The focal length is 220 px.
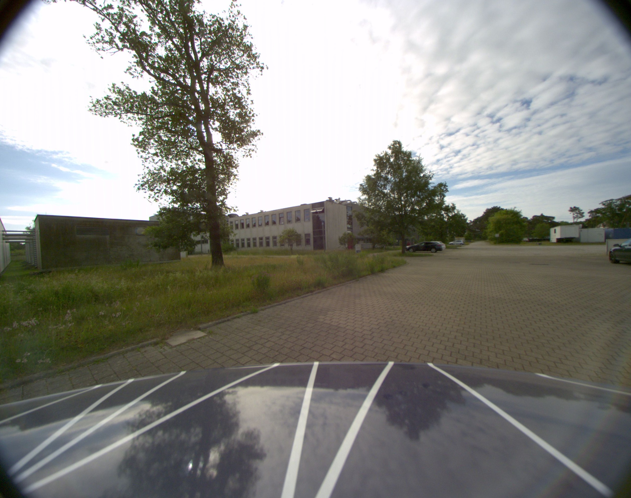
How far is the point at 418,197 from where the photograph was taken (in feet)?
67.8

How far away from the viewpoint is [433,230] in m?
49.9

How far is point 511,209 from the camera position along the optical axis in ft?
222

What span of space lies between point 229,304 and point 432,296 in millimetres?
5835

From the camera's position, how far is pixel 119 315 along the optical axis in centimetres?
461

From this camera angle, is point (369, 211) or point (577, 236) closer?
point (369, 211)

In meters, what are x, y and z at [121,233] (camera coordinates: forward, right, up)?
(18.26, -16.12, 1.52)

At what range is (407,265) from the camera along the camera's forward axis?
14.5 metres

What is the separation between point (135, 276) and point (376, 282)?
445 inches

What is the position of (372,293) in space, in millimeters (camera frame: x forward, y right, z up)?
(7128, 1777, -1363)

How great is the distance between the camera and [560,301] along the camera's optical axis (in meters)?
5.86

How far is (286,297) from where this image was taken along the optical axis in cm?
626

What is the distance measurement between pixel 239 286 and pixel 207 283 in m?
1.24

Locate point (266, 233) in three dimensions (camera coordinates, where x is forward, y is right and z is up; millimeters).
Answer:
(42031, -9596, 3391)

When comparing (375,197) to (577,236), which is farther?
(577,236)

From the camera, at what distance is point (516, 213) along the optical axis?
64178 mm

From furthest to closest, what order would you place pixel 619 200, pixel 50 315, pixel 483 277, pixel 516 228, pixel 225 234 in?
pixel 516 228 > pixel 619 200 > pixel 225 234 > pixel 483 277 > pixel 50 315

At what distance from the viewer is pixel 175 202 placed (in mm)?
12411

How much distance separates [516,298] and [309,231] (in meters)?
30.6

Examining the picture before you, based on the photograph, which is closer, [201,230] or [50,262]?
[201,230]

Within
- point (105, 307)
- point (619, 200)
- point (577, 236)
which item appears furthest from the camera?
point (577, 236)

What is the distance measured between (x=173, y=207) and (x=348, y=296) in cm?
1148

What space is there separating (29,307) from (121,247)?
16720 mm
